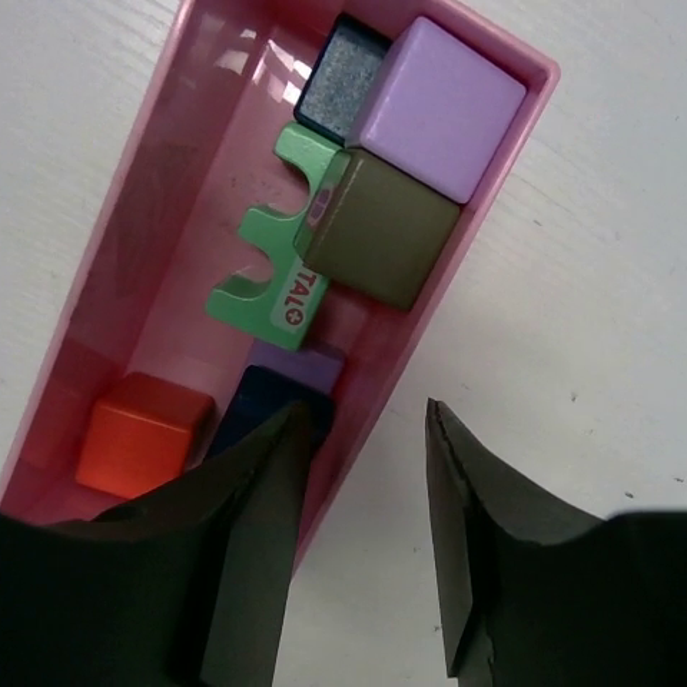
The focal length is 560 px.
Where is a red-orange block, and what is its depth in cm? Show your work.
Position in the image: (148, 422)
Endpoints: (90, 422), (190, 453)
Span in pixels = sqrt((190 - 90)^2 + (453 - 422)^2) = 105 px
True span: about 3.1 cm
Depth = focal length * true span / span in pixels = 560 * 3.1 / 105 = 16.5 cm
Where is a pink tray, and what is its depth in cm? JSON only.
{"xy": [198, 163], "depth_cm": 16.7}
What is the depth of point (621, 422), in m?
0.222
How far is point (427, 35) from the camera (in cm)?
11.8
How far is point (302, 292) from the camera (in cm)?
16.1
